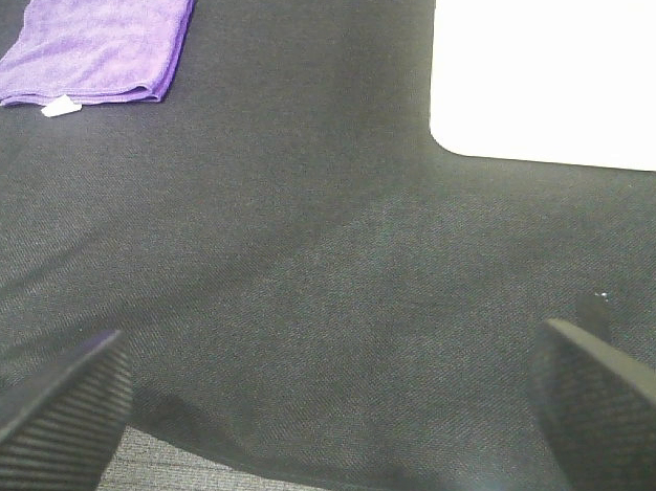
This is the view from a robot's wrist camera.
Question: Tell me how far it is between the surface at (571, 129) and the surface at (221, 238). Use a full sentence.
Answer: The surface at (571, 129) and the surface at (221, 238) sit about 11.8 inches from each other.

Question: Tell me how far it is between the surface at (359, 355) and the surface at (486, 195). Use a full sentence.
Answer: The surface at (359, 355) and the surface at (486, 195) sit about 6.6 inches from each other.

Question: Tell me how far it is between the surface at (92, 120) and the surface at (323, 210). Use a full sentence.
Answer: The surface at (92, 120) and the surface at (323, 210) sit about 9.2 inches from each other.

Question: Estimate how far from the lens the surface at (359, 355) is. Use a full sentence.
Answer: From the look of it, the surface at (359, 355) is 13.7 inches from the camera.

